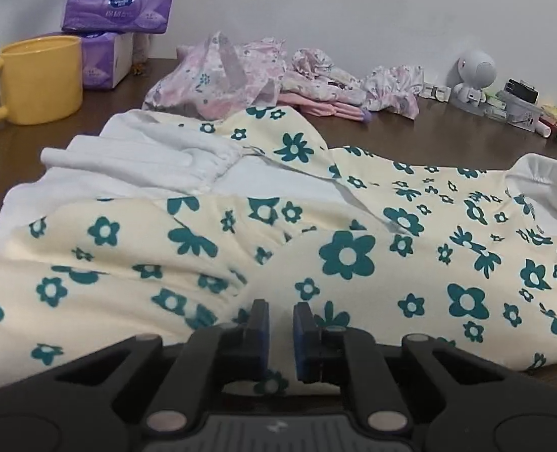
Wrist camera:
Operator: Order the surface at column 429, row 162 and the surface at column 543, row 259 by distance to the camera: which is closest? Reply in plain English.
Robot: The surface at column 543, row 259 is in front.
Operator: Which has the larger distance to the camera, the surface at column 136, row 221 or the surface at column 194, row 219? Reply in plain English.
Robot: The surface at column 194, row 219 is further.
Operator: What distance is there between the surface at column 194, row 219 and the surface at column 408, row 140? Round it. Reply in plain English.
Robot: Roughly 33 cm in a straight line.
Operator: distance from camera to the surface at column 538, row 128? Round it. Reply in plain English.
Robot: Around 71 cm.
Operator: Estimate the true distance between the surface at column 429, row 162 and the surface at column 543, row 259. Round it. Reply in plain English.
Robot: Just about 17 cm.
